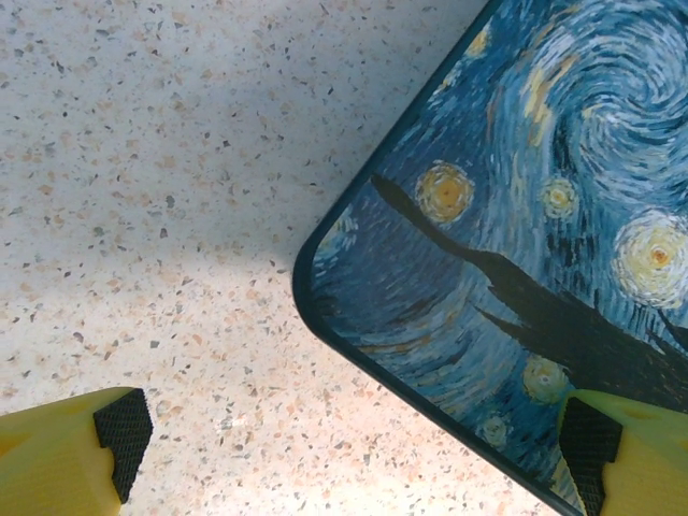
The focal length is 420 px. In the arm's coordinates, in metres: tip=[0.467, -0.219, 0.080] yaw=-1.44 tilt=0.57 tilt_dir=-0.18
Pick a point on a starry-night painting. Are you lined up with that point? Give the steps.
Starry-night painting: pixel (498, 263)
Spot straight below the gripper: (317, 360)
Error right in the image ≈ 0.032 m
Error up in the image ≈ 0.033 m
Image right, in the arm's axes = (cos(yaw), sin(yaw)) = (cos(-1.44), sin(-1.44)) = (0.130, -0.991)
Image up, in the arm's axes = (-sin(yaw), cos(yaw)) = (0.991, 0.130)
Move = error right · image right + error up · image up = 0.032 · (0.130, -0.991) + 0.033 · (0.991, 0.130) = (0.037, -0.027) m
Goal = tip + move = (0.467, -0.219) + (0.037, -0.027) = (0.504, -0.246) m
Length of the move = √(0.037² + (-0.027)²) = 0.046 m
Lined up (within 0.02 m)? 0.046 ≥ 0.02, so no
